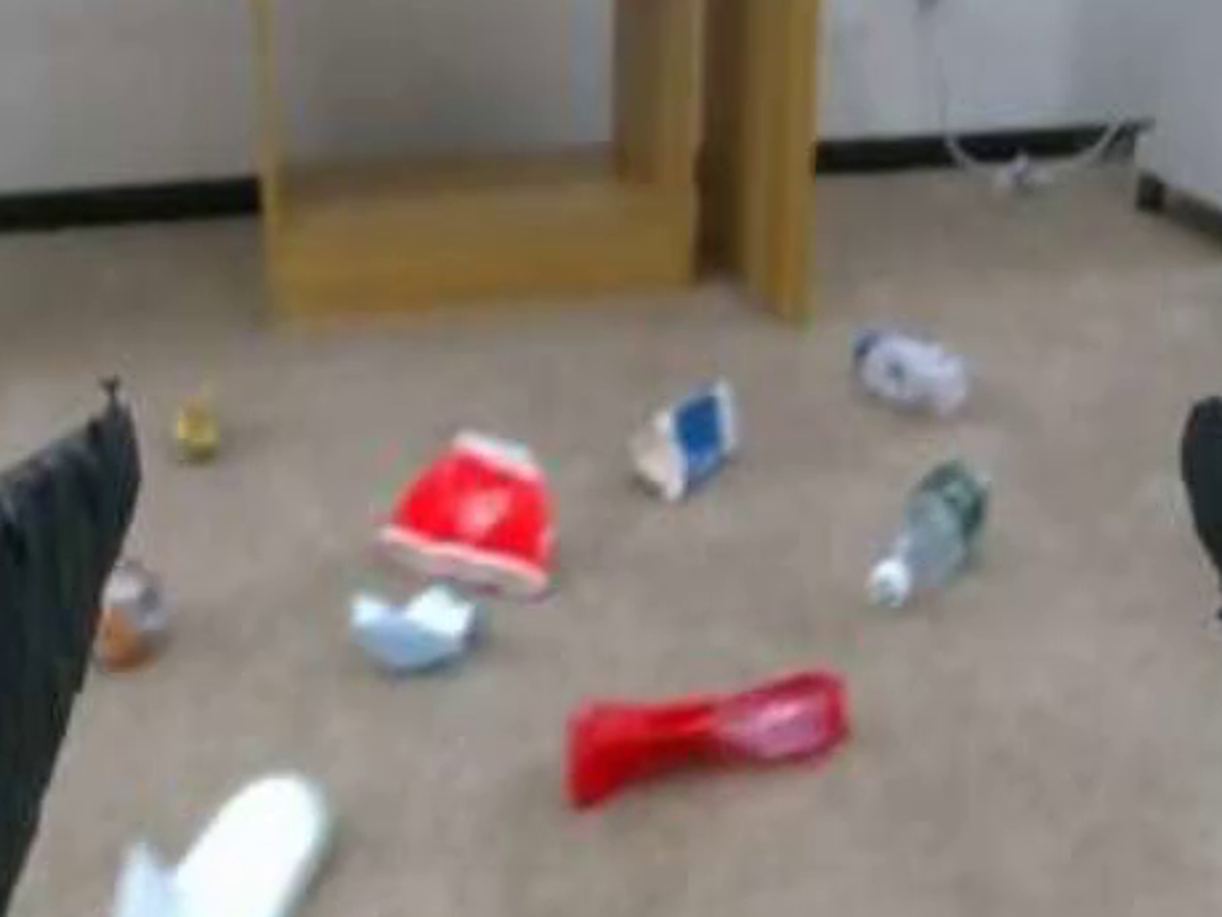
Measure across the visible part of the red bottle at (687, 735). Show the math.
Real size ≈ 21.1 cm
Edges: (568, 762), (846, 700)
Size in the image = √((846 − 568)² + (762 − 700)²) = 285 px
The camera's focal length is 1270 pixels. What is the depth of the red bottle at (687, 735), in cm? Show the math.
Distance from the camera = focal length × real size ÷ size in the image = 1270 × 21.1 ÷ 285 = 94.0 cm
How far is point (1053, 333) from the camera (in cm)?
165.1
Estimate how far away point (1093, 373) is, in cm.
153.3
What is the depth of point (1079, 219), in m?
2.086
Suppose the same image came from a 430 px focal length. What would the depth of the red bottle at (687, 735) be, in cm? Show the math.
Distance from the camera = focal length × real size ÷ size in the image = 430 × 21.1 ÷ 285 = 31.8 cm
